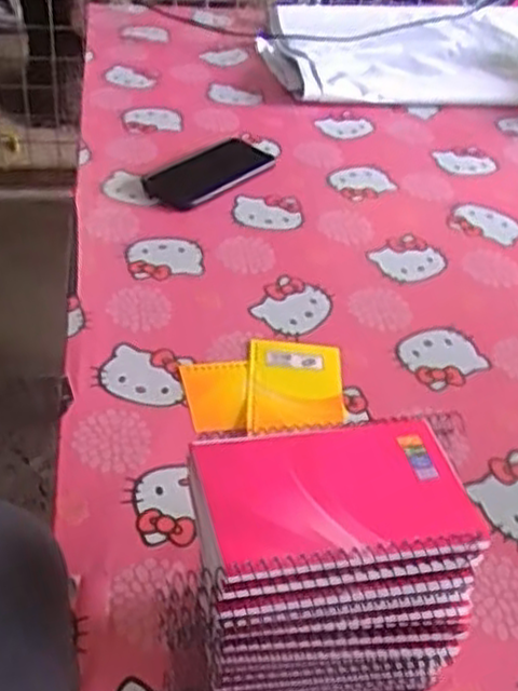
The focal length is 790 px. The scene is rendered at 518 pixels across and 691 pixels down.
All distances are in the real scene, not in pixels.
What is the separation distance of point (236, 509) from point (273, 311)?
1.297ft

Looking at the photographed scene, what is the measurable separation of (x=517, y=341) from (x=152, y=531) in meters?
0.407

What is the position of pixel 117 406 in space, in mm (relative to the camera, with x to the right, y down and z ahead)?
(-117, 51, 642)

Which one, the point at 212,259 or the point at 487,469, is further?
the point at 212,259

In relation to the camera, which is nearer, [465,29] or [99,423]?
[99,423]

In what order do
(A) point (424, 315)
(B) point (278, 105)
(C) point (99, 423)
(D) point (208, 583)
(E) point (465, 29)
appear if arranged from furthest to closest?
(E) point (465, 29), (B) point (278, 105), (A) point (424, 315), (C) point (99, 423), (D) point (208, 583)

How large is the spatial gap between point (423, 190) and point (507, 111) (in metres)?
0.275

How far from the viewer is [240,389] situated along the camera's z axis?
67.4cm

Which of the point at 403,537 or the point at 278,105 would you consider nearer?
the point at 403,537

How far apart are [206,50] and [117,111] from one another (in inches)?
10.16

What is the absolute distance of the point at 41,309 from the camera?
1.690m

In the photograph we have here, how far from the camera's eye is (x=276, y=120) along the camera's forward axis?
1.081 m

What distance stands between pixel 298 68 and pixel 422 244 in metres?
0.403

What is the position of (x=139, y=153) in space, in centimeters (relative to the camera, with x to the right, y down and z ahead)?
(-14.9, -23.6, 98.5)

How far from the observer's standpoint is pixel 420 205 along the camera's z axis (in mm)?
943

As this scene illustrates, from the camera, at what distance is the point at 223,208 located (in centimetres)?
88.7

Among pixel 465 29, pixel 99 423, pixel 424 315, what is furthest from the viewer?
pixel 465 29

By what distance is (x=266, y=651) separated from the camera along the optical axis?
0.404 metres

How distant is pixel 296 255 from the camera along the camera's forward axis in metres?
0.833

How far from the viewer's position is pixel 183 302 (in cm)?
76.2

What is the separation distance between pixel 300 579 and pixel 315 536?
0.021 m

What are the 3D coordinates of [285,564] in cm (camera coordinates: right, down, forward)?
(1.2, 10.1, 35.9)

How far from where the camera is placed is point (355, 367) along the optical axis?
2.349ft
